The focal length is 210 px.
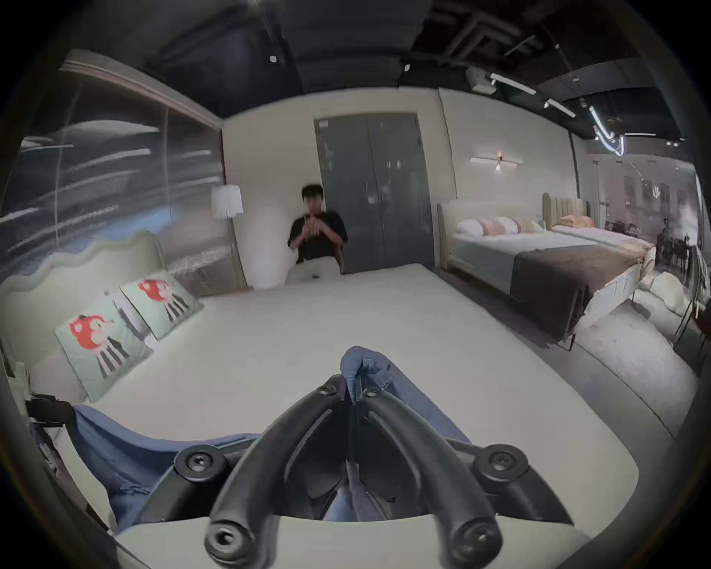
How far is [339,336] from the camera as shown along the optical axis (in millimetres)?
685

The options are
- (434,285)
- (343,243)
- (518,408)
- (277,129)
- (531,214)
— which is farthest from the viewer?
(531,214)

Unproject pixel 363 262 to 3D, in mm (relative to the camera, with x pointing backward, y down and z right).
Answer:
(-2996, -330, 115)

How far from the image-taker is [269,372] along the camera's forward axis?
1.762 ft

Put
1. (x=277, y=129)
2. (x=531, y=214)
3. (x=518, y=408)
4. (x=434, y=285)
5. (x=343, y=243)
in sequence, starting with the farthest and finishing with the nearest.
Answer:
(x=531, y=214), (x=277, y=129), (x=343, y=243), (x=434, y=285), (x=518, y=408)

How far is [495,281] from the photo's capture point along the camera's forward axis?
171.8cm

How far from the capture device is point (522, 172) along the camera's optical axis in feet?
8.295

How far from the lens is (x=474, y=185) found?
2.650 meters

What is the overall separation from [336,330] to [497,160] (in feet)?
12.030

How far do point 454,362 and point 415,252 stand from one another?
267.6 cm

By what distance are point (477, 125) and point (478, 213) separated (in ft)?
5.031

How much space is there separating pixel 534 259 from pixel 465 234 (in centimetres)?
132.2

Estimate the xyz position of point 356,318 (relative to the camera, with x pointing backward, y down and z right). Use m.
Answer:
(-0.791, 0.123, 0.005)

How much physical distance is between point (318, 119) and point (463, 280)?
2915mm

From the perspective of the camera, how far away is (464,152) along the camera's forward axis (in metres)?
2.486

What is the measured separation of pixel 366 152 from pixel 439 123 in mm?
1250

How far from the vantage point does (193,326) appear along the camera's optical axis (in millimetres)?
891

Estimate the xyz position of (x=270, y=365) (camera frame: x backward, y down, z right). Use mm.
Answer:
(-569, 237, -255)

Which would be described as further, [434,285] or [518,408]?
[434,285]

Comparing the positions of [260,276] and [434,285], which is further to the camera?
[260,276]

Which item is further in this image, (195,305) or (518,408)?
(195,305)

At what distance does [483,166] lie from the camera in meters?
2.548

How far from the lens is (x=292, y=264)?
2.898 meters
